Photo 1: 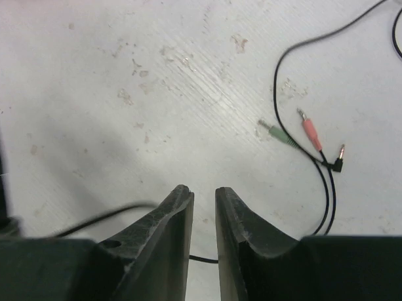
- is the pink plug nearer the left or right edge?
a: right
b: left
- a: right
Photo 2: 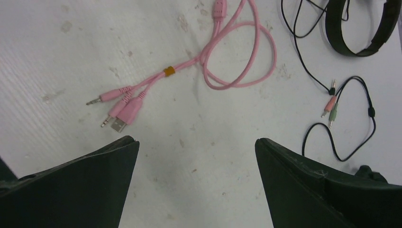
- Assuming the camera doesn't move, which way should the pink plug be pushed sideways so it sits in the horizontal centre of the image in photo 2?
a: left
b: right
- b: right
